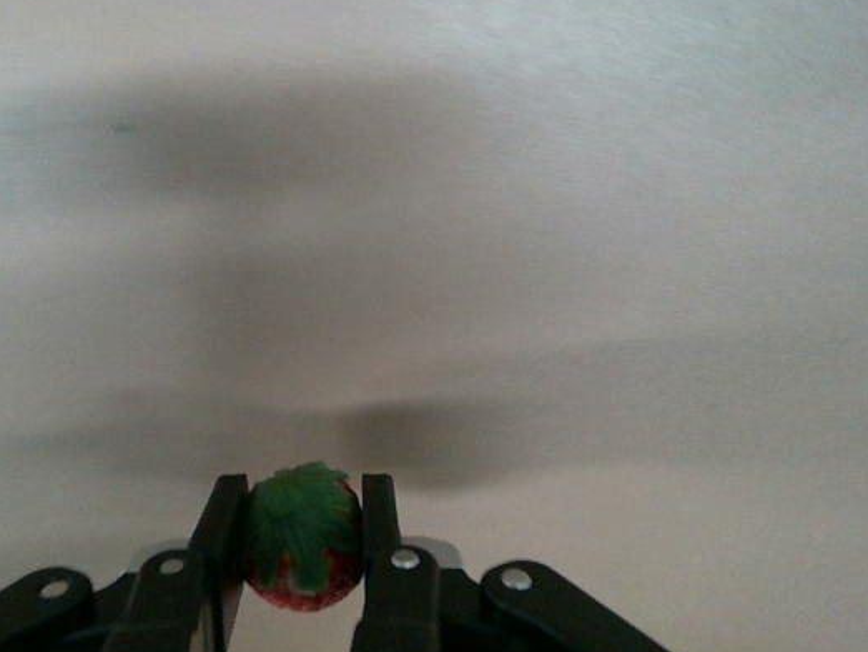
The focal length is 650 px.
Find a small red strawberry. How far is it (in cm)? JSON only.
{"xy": [303, 513], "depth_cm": 14.4}
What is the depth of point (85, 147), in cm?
17.1
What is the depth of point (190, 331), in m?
0.184
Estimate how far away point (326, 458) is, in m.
0.193
